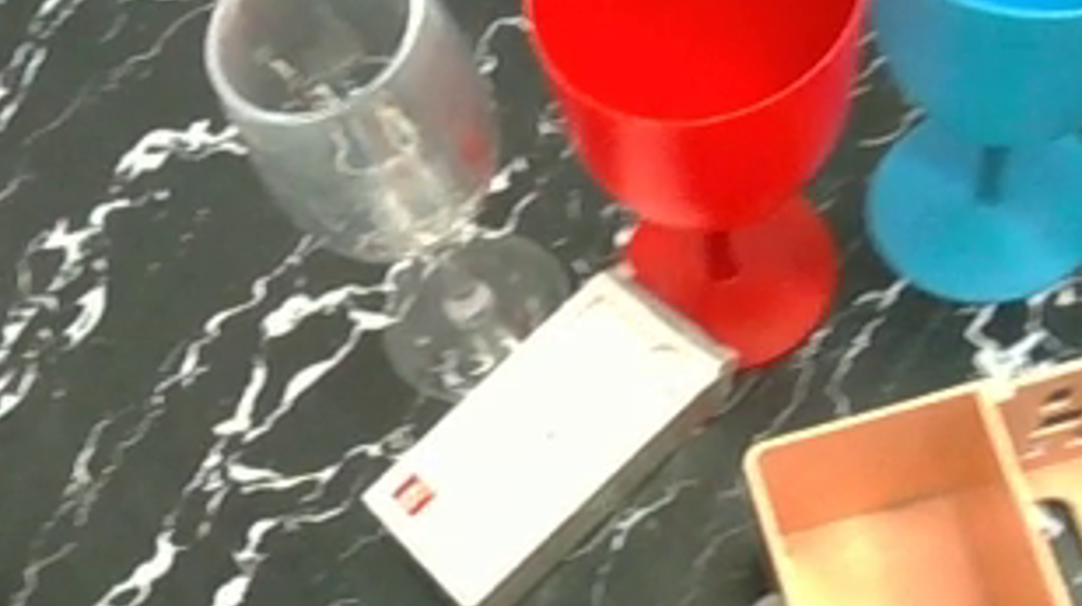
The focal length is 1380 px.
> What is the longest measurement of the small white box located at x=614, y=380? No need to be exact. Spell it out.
eleven centimetres
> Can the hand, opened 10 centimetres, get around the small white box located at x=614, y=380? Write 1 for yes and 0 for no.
1
